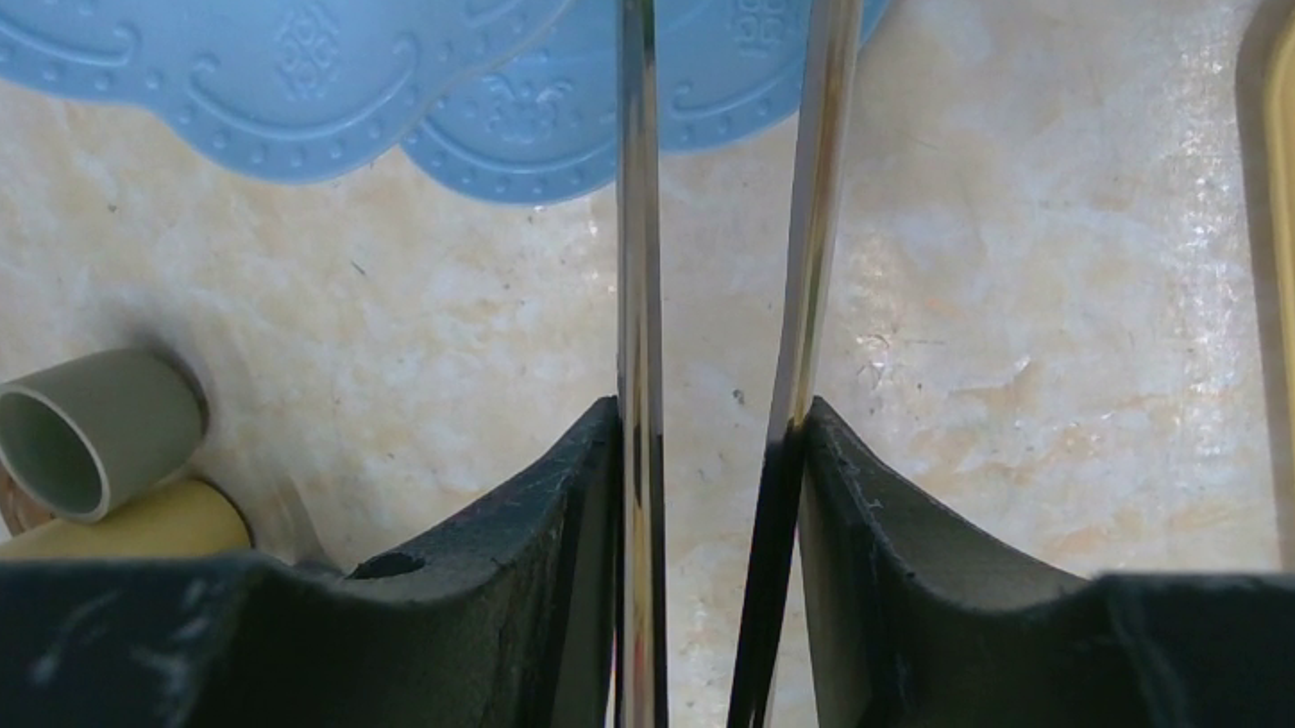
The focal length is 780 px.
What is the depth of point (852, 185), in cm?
22.6
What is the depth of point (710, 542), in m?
0.292
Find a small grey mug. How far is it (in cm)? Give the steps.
Location: (101, 419)
Edges: (69, 361), (131, 496)
Size in the image = √((131 − 69)² + (496 − 361)²) = 149 px
Real size ≈ 6.2 cm
Depth = focal length × real size ÷ size in the image = 780 × 6.2 ÷ 149 = 32.5 cm
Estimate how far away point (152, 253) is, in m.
0.331
